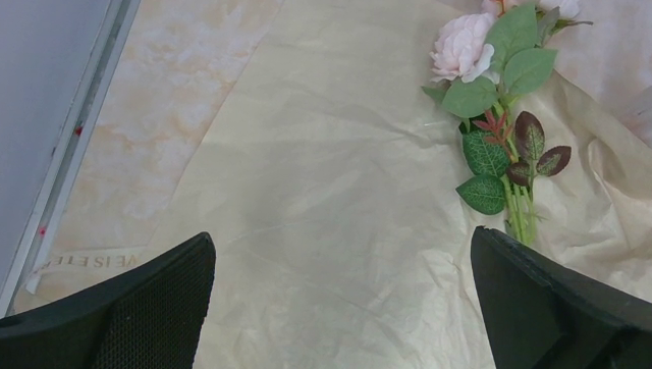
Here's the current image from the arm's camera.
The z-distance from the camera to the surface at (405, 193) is 352 millimetres.
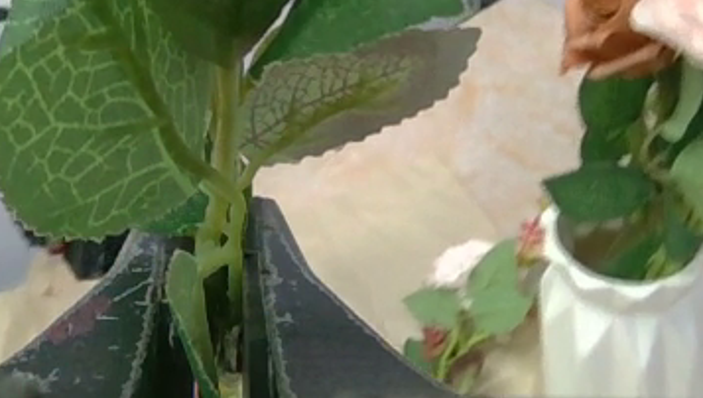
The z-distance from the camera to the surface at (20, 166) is 94 millimetres.
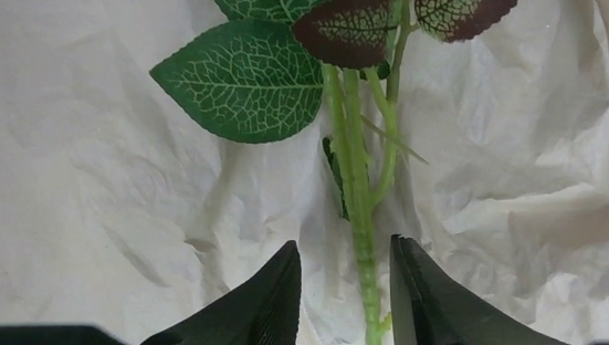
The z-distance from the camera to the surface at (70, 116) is 144 millimetres.
